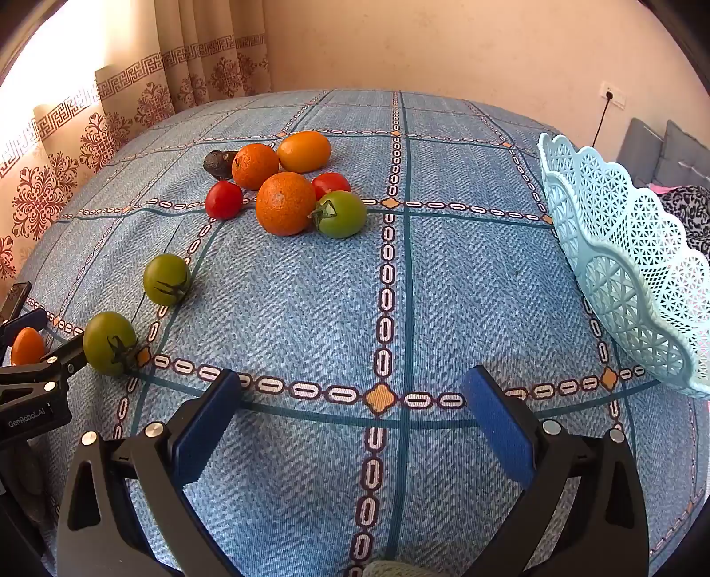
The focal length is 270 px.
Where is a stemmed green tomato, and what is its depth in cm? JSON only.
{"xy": [340, 214], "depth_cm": 14.2}
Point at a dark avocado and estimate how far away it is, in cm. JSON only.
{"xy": [220, 163], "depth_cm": 18.8}
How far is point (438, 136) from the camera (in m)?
0.25
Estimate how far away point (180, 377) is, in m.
0.11
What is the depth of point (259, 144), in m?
0.18
